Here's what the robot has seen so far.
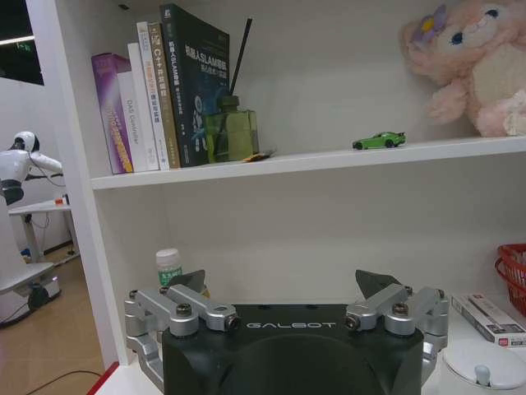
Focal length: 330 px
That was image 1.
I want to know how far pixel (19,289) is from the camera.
2.378 m
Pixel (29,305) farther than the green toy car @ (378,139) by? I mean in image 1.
1.939 m
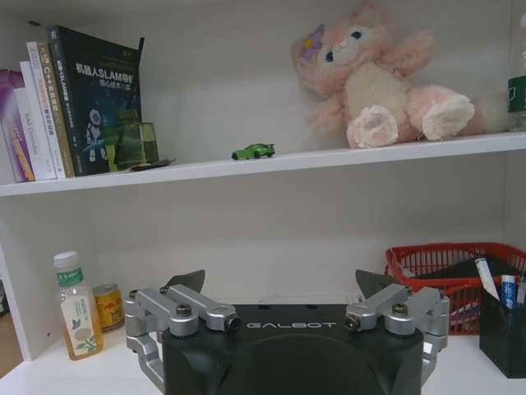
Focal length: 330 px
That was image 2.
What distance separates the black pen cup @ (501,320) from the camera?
0.470 m
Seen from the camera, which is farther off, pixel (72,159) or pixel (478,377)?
Pixel (72,159)
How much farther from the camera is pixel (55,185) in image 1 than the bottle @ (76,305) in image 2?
3.450 m
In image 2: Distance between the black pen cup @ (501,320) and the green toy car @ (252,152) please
0.454 m
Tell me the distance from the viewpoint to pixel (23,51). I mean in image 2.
0.656 m
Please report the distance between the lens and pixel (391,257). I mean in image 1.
0.710 m
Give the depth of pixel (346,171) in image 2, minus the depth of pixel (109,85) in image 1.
0.150 m
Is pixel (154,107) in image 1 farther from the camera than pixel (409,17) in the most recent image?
No
